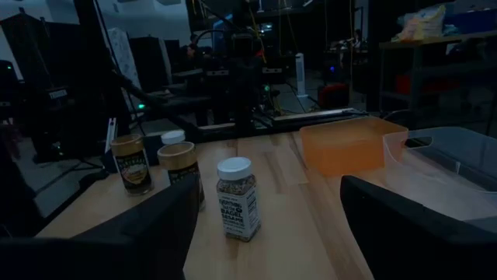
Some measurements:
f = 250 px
[request] Does the white-lidded jar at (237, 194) fall outside a 5.4 inches radius around the gripper's fingertips?
[reply] Yes.
[request] Which horizontal direction, as seen in the wrist camera image, should the round white lid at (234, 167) be moved so it's aligned with the gripper?
[reply] Right.
